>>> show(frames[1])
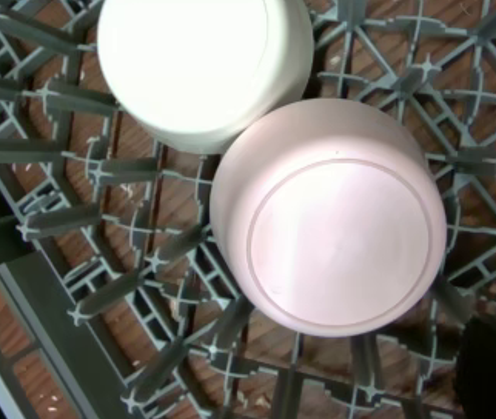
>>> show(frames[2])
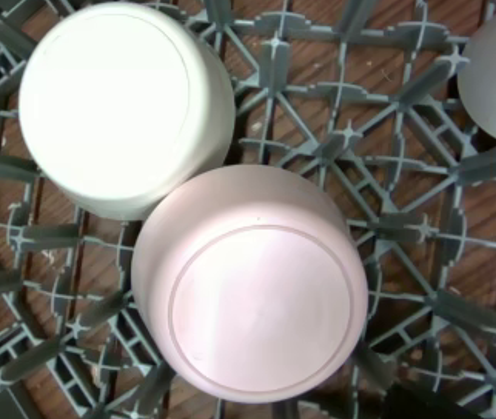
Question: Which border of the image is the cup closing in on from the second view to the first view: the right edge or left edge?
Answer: right edge

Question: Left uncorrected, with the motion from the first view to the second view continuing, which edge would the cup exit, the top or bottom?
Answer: bottom

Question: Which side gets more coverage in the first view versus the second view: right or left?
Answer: left

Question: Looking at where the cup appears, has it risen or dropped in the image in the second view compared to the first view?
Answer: dropped

